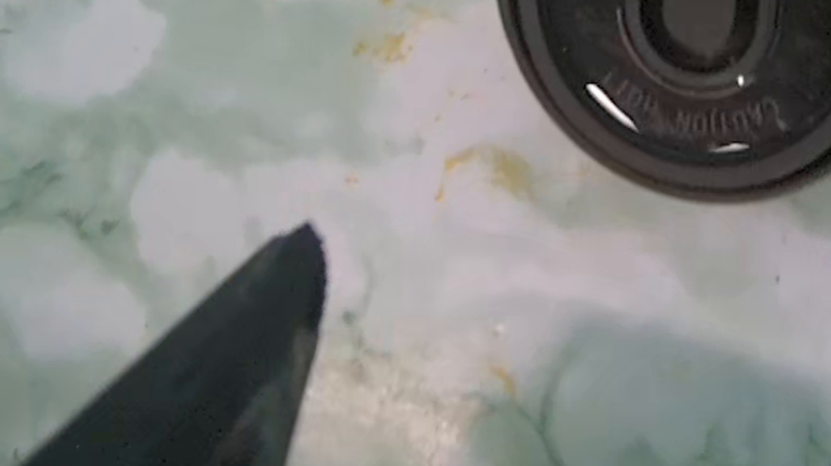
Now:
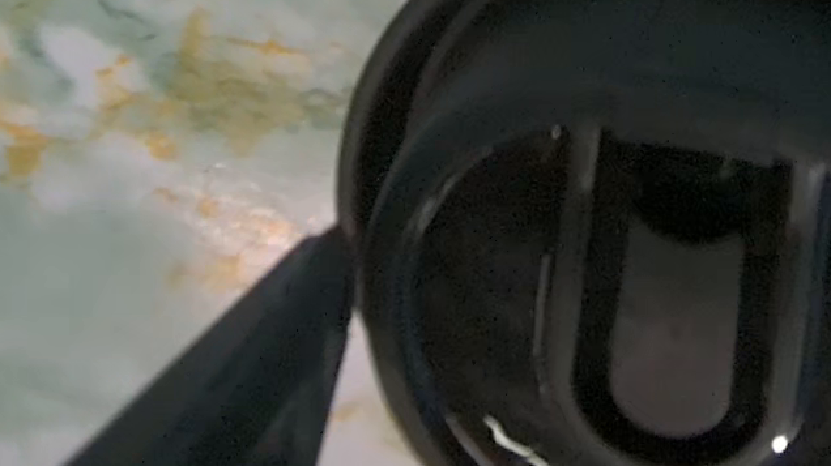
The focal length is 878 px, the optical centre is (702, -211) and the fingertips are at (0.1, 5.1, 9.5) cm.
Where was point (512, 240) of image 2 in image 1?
out of view
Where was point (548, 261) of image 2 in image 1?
out of view
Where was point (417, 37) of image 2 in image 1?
out of view
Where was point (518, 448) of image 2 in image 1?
[598, 78]
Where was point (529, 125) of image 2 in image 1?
out of view
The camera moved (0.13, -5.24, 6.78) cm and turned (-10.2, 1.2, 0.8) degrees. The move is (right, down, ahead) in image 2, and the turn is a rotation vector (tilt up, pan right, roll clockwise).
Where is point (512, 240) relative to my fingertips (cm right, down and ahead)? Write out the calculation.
In image 1: out of view, so can't triangulate
Estimated depth ≈ 10.1 cm
Right of the camera ≈ -2.2 cm
Down from the camera ≈ 4.9 cm
From the fingertips = (right, down, depth) − fingertips = (-2.2, 4.9, 10.1) − (0.1, 5.1, 9.5) = (-2.3, -0.2, 0.6) cm
Would the fingertips close on that exact spot? maybe
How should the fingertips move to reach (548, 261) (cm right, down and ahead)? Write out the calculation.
In image 1: out of view, so can't triangulate
Estimated depth ≈ 10.0 cm
Right of the camera ≈ -1.8 cm
Down from the camera ≈ 5.0 cm
From the fingertips = (right, down, depth) − fingertips = (-1.8, 5.0, 10.0) − (0.1, 5.1, 9.5) = (-1.9, -0.1, 0.5) cm
Would the fingertips close on that exact spot? yes
